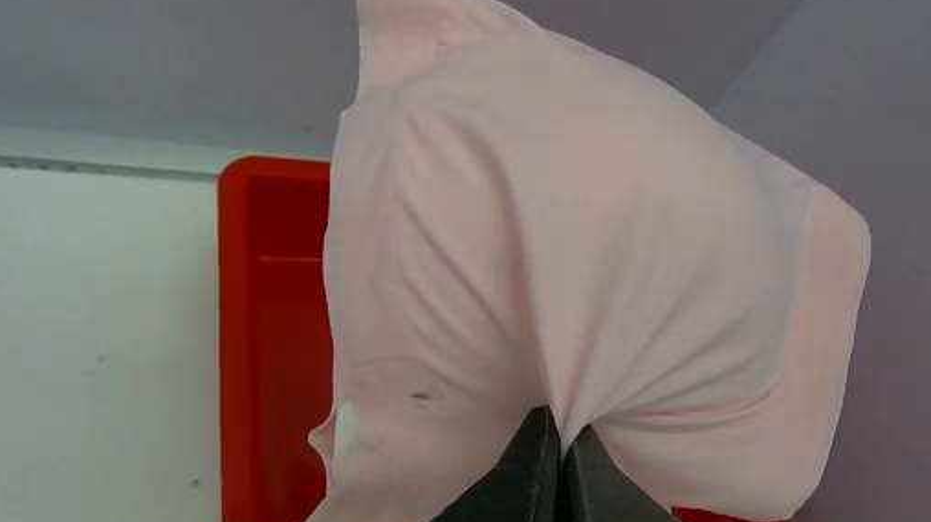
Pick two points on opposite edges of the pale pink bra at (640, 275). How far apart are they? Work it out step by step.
Real size ≈ 12.2 cm
Edge pixels: (324, 248), (861, 295)
Size in the image = √((861 - 324)² + (295 - 248)²) = 539 px
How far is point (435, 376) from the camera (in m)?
0.144
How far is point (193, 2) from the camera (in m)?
0.360
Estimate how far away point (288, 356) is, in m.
0.415
